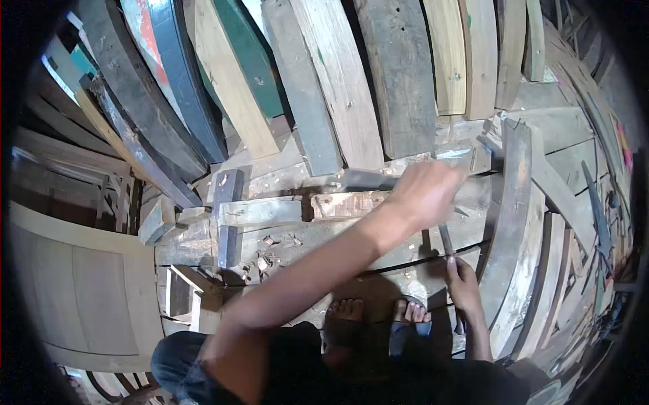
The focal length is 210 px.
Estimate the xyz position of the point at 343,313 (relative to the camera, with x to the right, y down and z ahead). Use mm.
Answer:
(38, 297, 492)

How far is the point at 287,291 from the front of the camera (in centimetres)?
22.4

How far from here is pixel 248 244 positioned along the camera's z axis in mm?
652

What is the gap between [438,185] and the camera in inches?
9.44

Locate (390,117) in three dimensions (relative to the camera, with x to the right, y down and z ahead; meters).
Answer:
(0.142, -0.196, 0.445)

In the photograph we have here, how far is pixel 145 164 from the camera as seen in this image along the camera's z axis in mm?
527

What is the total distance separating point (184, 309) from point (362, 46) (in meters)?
1.083

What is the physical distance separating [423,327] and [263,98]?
0.865 metres

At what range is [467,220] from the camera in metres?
0.484

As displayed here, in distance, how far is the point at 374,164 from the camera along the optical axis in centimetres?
53.5

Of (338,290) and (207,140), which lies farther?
(207,140)

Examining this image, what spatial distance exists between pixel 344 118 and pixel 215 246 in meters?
0.643

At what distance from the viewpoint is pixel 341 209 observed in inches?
19.18

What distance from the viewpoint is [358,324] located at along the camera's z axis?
18.19 inches

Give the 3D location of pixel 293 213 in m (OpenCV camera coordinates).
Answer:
(-0.088, 0.032, 0.515)

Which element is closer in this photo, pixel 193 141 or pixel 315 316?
pixel 315 316

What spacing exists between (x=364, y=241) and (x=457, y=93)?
0.545m

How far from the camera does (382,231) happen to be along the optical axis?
0.240m

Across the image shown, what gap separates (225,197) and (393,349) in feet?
2.239

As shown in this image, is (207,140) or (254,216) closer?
(254,216)

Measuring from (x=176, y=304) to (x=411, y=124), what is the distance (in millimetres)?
995
